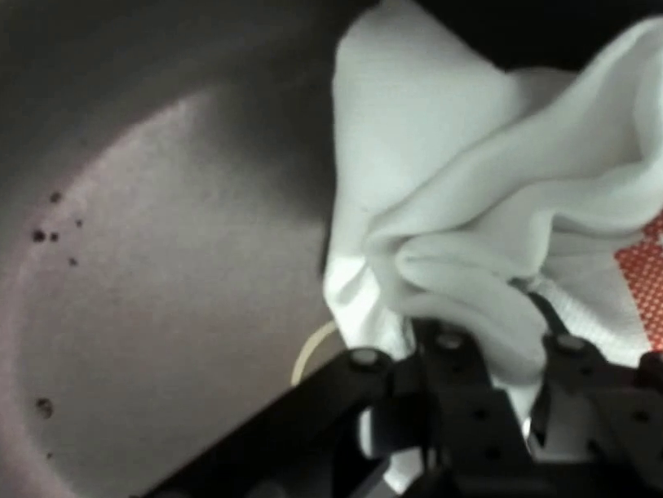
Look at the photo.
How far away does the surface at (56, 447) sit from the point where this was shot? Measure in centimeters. 20.7 cm or so.
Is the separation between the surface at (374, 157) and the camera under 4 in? No.
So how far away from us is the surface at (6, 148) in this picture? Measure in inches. 5.8 in.
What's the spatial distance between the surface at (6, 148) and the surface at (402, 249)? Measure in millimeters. My estimate is 98 mm.
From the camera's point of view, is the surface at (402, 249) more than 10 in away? No.
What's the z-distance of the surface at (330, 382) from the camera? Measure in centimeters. The surface at (330, 382) sits about 11.2 cm away.
